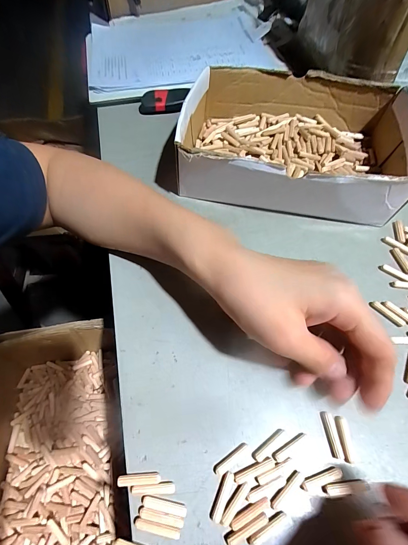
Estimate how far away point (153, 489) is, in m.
0.179
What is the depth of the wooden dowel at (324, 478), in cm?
18.2
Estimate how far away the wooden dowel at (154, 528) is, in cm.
17.1
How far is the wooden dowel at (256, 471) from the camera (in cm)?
18.4
